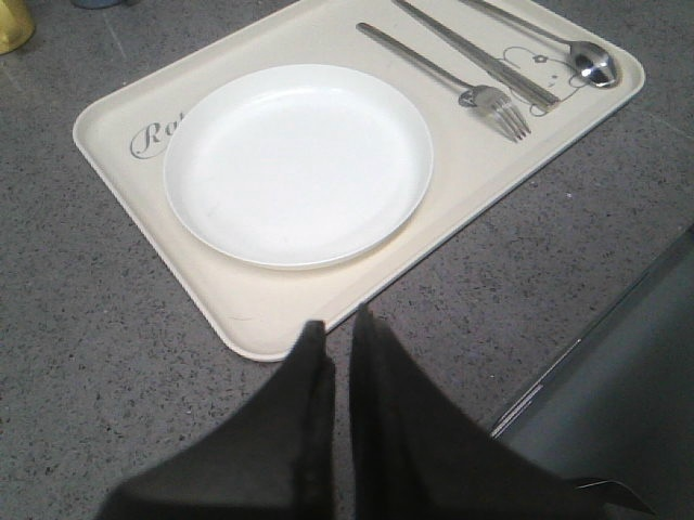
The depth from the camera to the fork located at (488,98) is 404 millimetres.
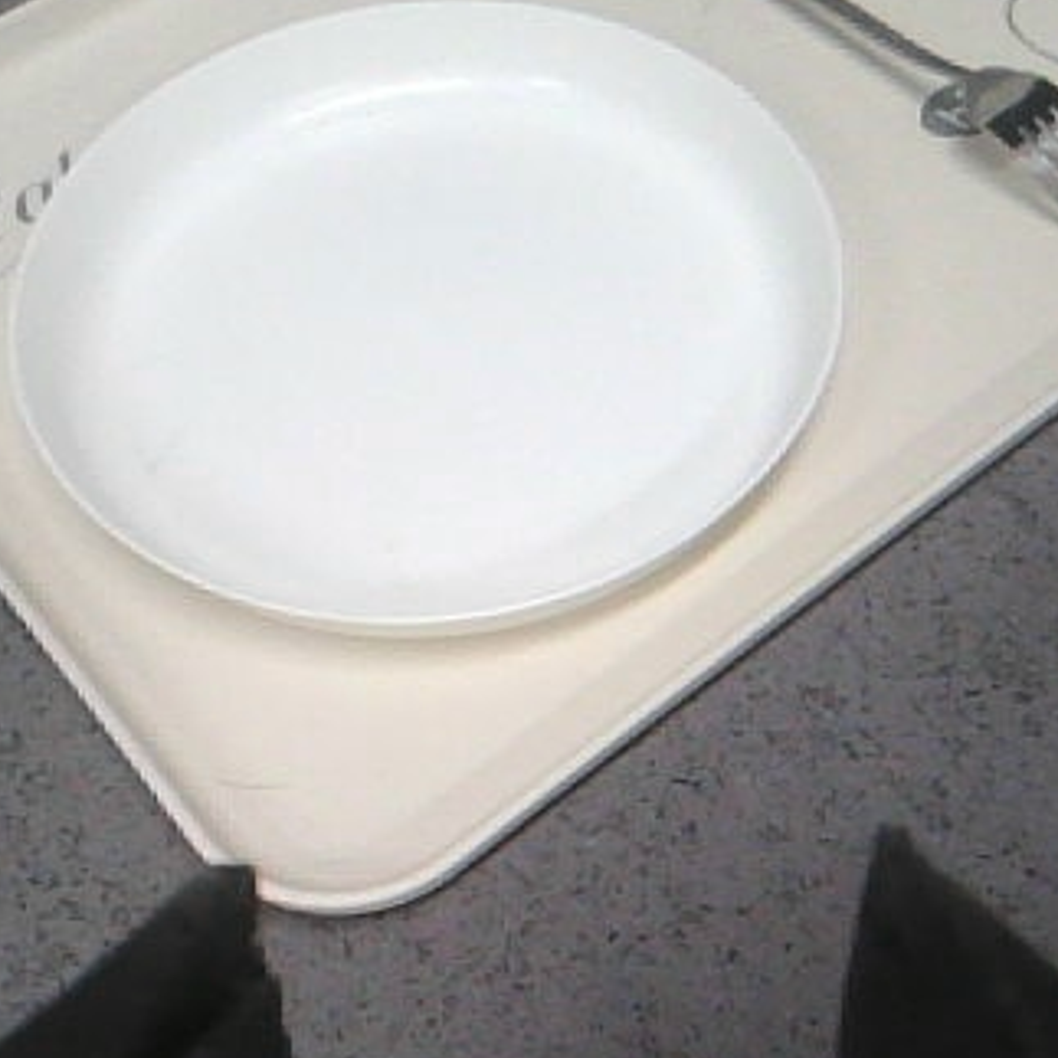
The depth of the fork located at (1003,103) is 396 millimetres.
